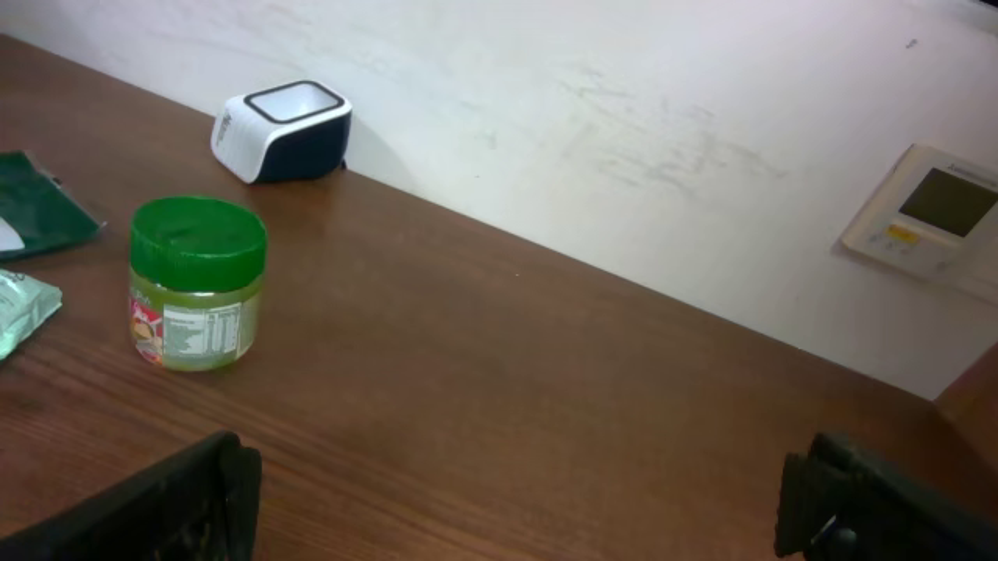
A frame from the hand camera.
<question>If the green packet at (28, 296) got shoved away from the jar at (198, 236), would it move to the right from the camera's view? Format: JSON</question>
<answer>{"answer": "no"}</answer>
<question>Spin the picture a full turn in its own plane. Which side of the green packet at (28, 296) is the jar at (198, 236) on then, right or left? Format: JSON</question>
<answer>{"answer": "right"}</answer>
